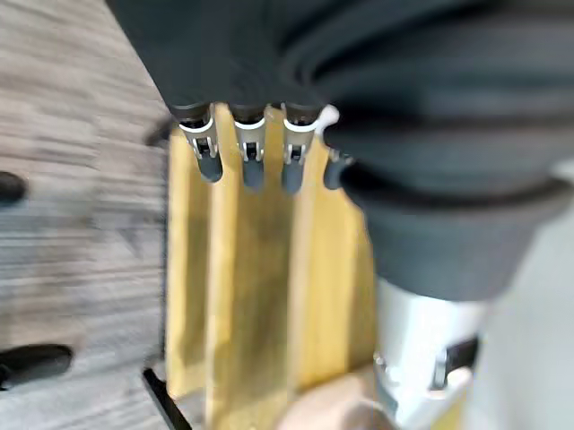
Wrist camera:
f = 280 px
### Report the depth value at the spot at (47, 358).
Approximately 0.475m.

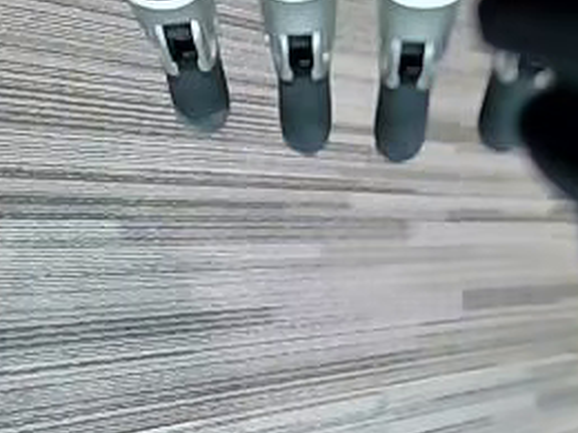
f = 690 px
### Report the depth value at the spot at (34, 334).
Approximately 0.619m.

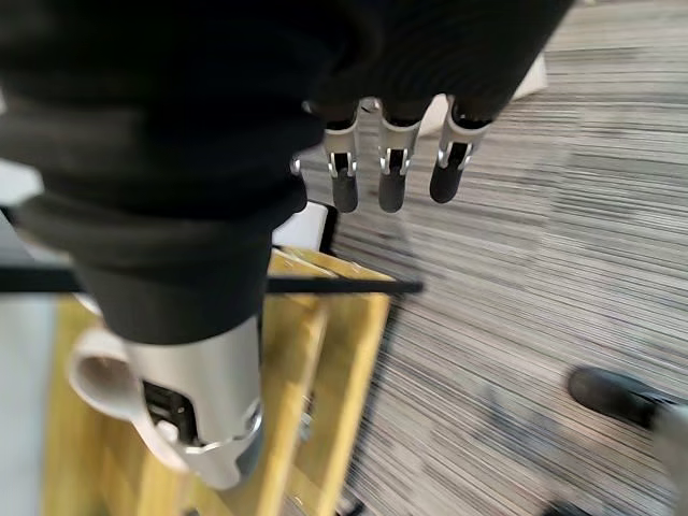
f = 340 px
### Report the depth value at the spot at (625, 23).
Approximately 0.495m.

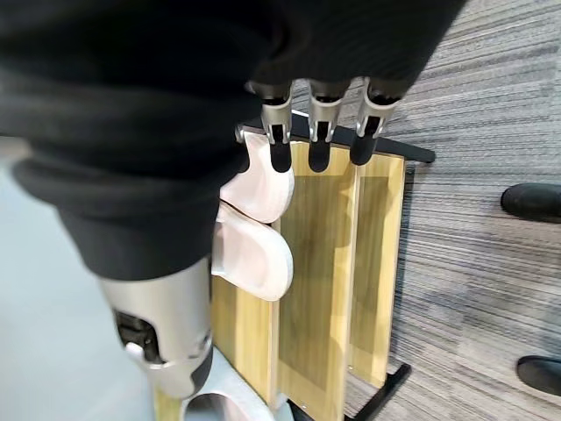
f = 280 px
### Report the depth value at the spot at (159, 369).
Approximately 0.079m.

